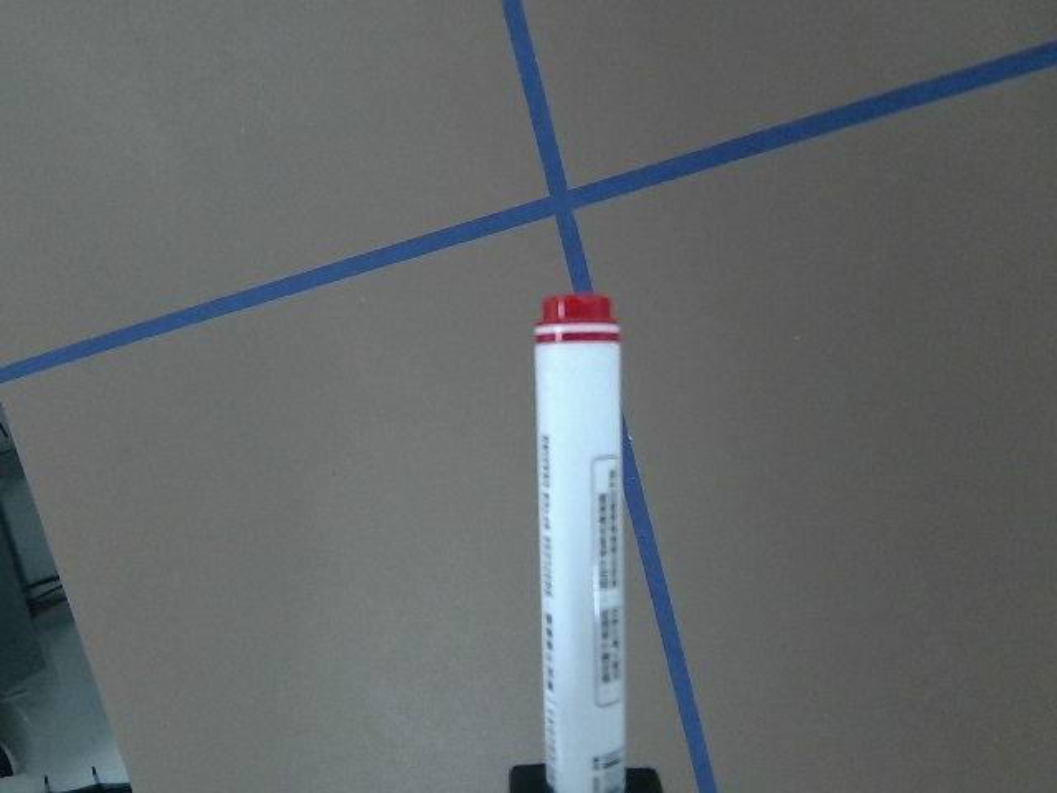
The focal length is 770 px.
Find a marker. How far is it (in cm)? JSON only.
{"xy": [578, 331], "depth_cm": 12.1}
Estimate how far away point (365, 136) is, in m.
0.417
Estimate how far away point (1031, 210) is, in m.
0.353
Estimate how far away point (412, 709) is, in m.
0.476
